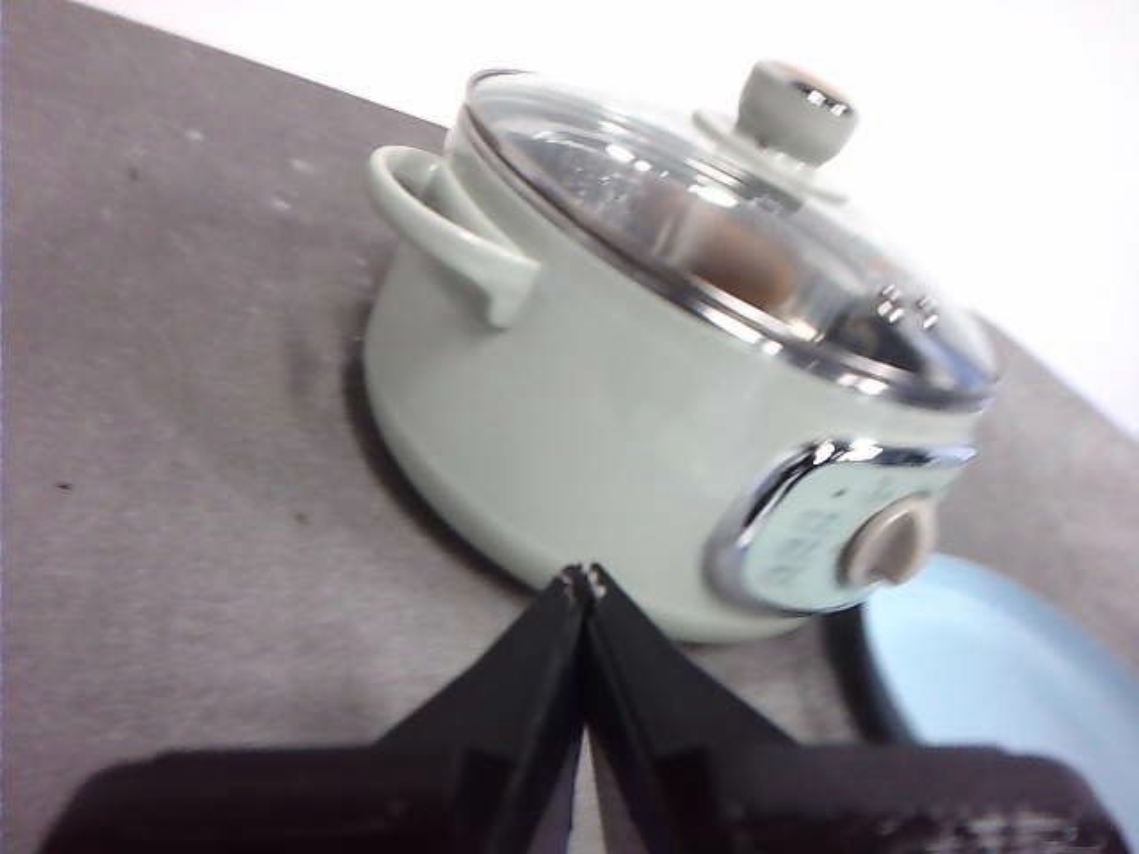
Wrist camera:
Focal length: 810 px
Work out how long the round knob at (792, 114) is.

around 42mm

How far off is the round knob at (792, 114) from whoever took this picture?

294mm from the camera.

